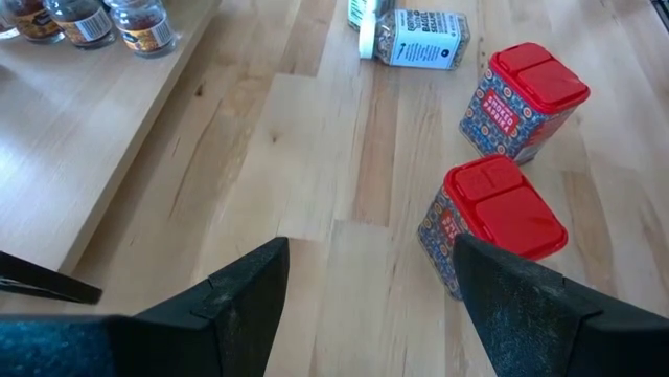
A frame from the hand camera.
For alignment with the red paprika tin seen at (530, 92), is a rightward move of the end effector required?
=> Yep.
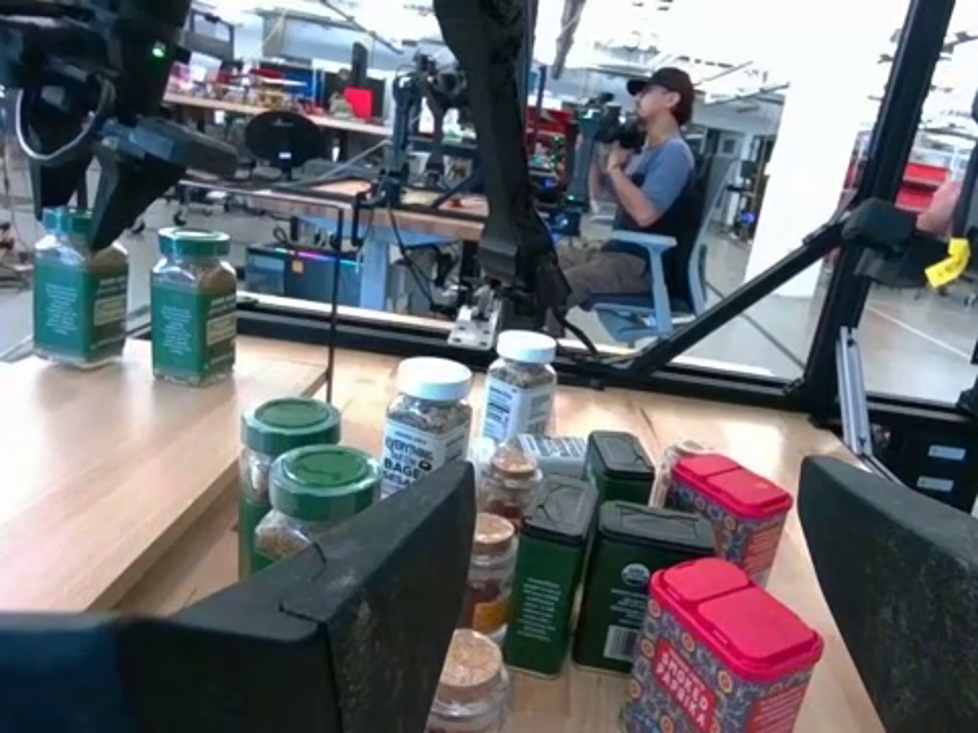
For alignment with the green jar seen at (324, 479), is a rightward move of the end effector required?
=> Nope.
